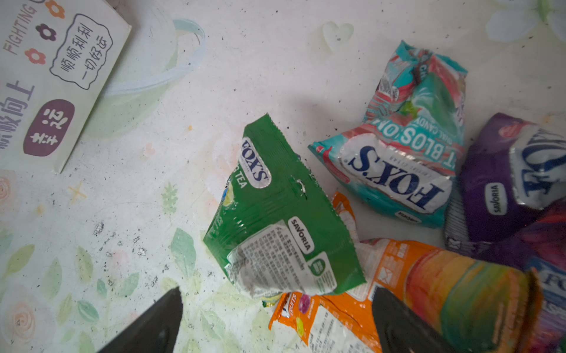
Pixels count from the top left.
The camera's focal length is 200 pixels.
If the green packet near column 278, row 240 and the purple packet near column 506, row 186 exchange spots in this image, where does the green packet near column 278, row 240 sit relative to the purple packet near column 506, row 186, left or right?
Right.
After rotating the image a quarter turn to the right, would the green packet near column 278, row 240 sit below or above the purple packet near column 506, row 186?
Above.
